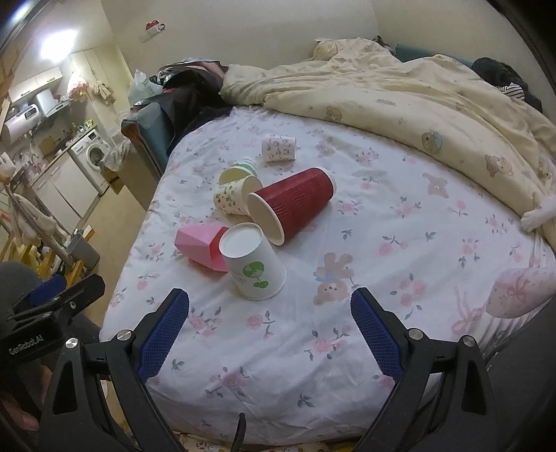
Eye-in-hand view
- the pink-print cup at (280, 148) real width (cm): 7.7
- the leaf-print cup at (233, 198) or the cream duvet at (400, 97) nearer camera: leaf-print cup
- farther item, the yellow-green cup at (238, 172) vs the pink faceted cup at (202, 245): yellow-green cup
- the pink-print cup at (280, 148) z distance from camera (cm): 44.4
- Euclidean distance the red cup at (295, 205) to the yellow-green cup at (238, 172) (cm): 14.4
